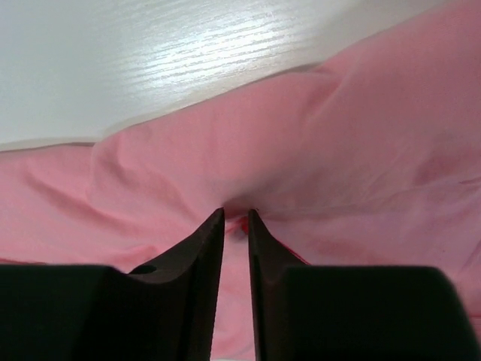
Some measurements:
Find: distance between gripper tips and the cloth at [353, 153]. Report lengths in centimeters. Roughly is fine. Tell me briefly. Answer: The distance separating the cloth at [353, 153] from the fingertips is 6 cm.
